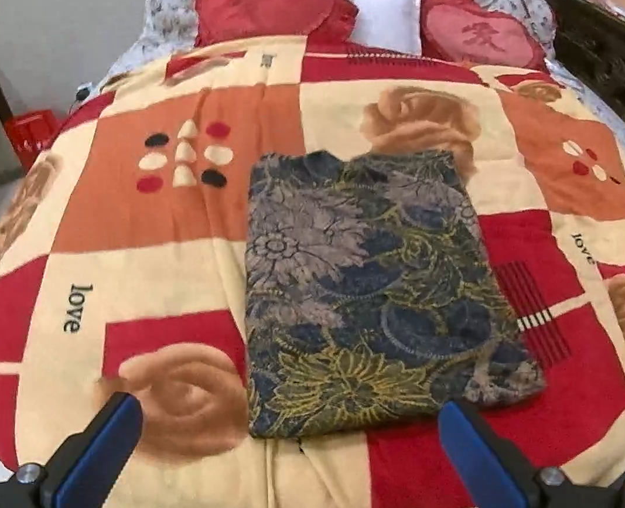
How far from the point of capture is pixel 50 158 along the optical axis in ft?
1.453

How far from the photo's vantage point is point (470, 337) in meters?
0.251

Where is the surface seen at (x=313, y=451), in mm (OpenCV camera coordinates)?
(2, 137, 223)

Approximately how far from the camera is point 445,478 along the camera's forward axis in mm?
209

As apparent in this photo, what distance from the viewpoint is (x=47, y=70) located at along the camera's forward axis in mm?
1137

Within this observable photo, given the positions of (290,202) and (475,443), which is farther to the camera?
(290,202)

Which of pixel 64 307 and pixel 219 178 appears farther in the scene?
pixel 219 178

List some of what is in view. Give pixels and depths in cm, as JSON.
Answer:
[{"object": "folded dark floral garment", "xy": [375, 293], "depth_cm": 28.0}, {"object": "white pillow", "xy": [386, 12], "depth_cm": 78.5}, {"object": "patchwork blanket", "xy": [164, 222], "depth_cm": 35.6}]

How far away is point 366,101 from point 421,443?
0.409 metres

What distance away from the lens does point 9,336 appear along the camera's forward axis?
0.819 feet

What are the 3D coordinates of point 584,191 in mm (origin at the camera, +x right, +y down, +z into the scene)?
(412, -108, 425)

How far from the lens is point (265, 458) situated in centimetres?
22.0

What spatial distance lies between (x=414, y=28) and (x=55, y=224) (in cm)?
97.2

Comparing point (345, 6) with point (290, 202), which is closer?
point (290, 202)

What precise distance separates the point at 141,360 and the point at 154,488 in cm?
10.8

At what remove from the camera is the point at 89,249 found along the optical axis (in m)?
0.326

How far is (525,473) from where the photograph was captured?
0.208ft

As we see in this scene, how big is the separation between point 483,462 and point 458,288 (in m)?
0.211
